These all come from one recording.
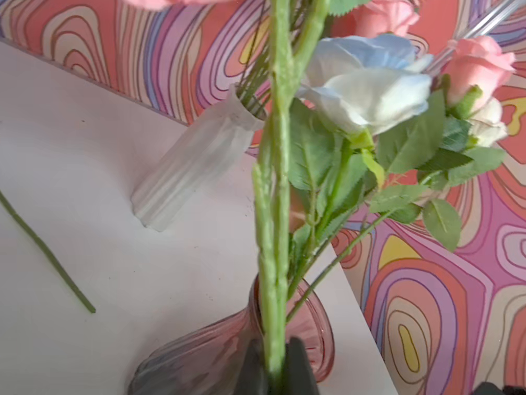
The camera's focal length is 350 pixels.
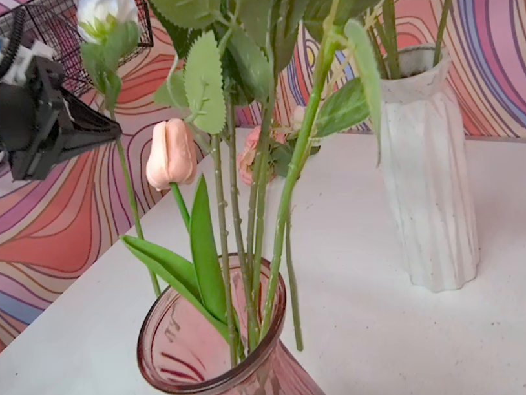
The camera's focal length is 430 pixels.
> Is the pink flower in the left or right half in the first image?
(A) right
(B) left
(A) right
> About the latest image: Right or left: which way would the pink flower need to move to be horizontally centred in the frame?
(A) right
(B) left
(A) right
